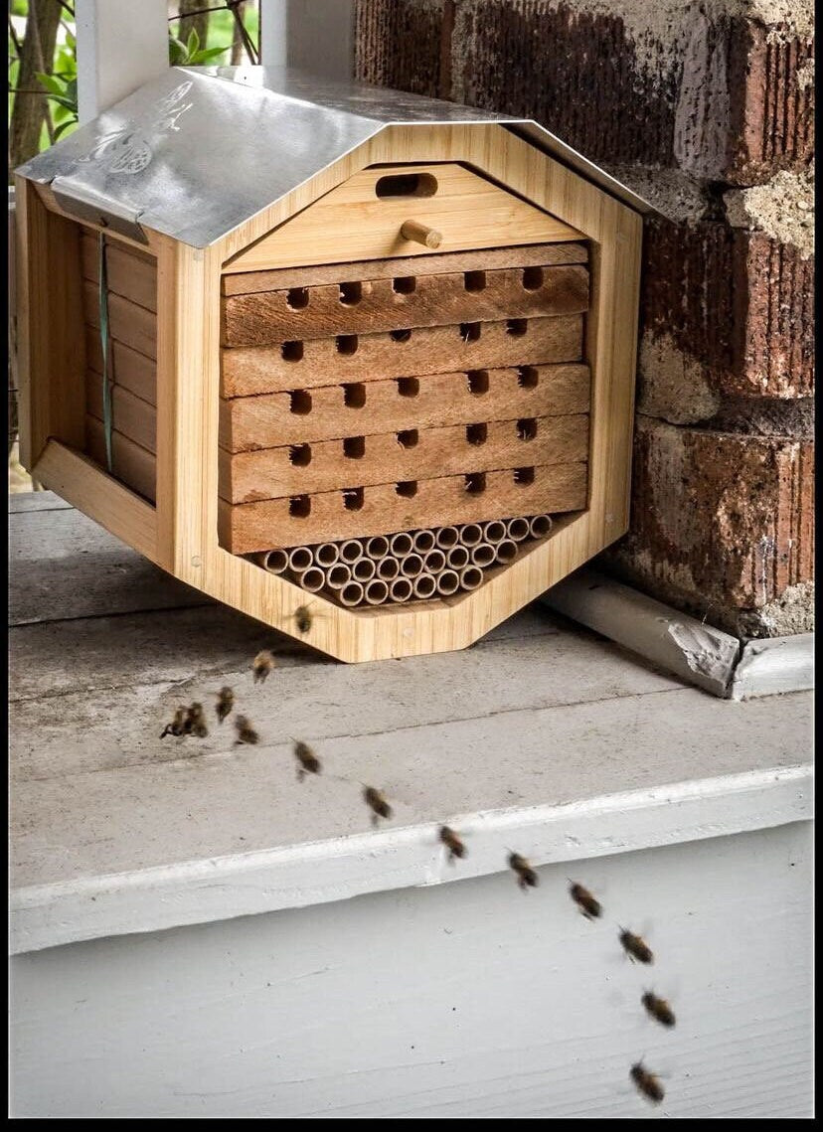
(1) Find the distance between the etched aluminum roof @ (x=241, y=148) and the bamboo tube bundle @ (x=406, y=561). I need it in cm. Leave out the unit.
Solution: 16.2
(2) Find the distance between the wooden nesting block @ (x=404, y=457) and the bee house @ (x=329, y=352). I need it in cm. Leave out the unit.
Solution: 5.0
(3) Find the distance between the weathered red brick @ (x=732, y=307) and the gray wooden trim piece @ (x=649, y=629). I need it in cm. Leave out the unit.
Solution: 12.7
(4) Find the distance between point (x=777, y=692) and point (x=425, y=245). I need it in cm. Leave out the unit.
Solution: 20.9
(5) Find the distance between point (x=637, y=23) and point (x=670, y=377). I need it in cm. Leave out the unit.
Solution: 13.0
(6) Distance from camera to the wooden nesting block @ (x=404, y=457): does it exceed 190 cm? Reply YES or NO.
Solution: NO
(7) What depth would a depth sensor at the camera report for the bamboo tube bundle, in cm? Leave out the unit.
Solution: 84.6
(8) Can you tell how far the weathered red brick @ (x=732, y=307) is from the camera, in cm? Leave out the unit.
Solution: 81.4
